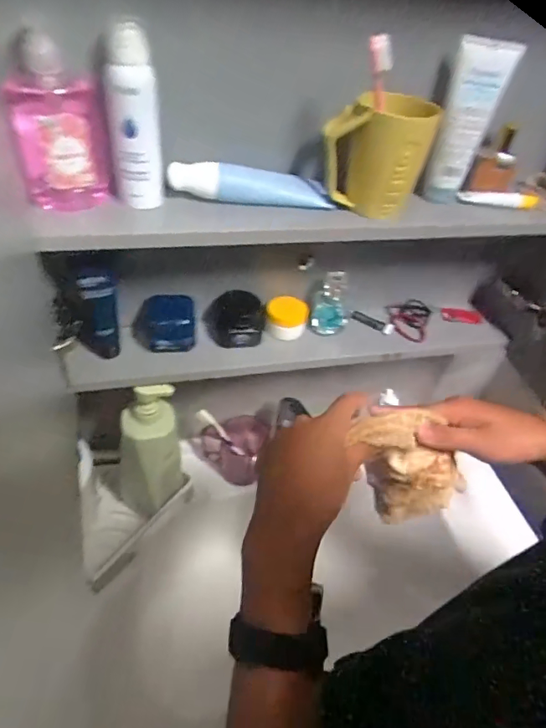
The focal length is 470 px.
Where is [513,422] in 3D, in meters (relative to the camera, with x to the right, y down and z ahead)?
(0.229, 0.055, 0.448)

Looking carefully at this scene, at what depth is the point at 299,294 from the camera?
2.230ft

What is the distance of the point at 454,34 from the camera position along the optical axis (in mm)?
458

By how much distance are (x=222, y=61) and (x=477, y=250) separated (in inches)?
18.03

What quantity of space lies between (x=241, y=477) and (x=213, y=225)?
50.9 cm

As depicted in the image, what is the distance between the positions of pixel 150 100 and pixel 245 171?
0.384 ft

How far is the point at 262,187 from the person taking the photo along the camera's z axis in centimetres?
50.7

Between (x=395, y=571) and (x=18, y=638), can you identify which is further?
(x=395, y=571)

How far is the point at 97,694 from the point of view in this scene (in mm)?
605

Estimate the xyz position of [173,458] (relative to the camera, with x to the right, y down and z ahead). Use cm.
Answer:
(-14.7, 14.0, 69.9)

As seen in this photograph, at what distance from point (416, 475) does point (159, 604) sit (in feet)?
1.594

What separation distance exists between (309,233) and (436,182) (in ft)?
0.588

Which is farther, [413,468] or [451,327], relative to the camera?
[451,327]

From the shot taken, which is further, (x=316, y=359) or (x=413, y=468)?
(x=316, y=359)

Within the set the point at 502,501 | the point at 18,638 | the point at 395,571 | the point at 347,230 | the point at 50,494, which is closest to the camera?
the point at 347,230

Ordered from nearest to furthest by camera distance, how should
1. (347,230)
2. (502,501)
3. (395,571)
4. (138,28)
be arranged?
(138,28) → (347,230) → (502,501) → (395,571)

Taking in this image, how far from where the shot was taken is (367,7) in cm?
33.8

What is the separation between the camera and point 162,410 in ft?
2.112

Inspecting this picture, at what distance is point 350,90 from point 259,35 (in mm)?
145

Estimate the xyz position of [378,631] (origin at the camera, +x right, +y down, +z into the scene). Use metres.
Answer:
(0.182, 0.464, 0.818)

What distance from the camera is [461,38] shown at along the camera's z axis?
470 mm

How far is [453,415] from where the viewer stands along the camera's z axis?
1.469 ft

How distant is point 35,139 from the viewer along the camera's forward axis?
422mm
